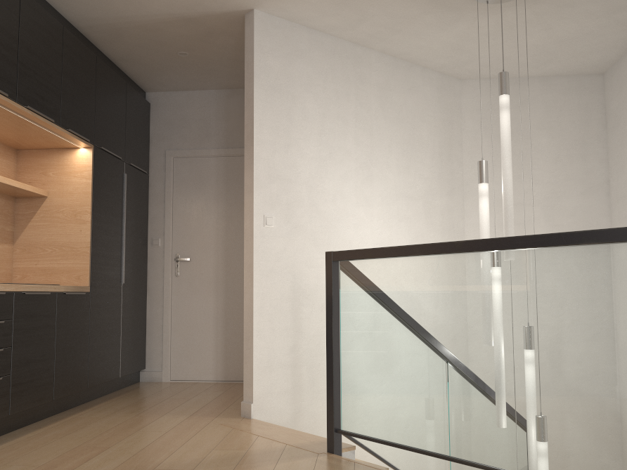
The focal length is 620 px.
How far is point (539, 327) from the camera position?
2.31m

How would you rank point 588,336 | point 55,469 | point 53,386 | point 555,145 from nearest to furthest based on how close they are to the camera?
point 588,336 → point 55,469 → point 53,386 → point 555,145

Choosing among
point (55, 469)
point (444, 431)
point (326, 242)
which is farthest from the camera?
point (326, 242)

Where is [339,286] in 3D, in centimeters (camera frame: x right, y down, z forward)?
(13, 26, 317)

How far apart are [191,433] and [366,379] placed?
1175mm

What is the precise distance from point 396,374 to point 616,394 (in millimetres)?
968

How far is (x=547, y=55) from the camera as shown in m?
5.10

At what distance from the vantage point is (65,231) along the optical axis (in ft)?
14.9

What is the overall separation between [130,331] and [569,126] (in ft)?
13.8

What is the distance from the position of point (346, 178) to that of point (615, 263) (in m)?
2.67

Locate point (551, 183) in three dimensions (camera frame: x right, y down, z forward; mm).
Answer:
(2070, -447, 5493)

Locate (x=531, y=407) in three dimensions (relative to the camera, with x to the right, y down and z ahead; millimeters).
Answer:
(800, 636, 2316)

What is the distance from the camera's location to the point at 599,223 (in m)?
5.43

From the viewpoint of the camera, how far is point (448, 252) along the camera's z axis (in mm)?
2614

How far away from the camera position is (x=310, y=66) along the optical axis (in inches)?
176

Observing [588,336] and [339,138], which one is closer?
[588,336]

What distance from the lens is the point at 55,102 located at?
4018mm

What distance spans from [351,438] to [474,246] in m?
1.26

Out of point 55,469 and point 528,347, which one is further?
point 55,469

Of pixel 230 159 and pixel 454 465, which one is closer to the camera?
pixel 454 465

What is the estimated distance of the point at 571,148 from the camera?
18.1 ft

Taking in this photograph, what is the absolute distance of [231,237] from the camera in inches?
224

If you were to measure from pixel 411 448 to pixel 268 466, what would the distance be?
66cm
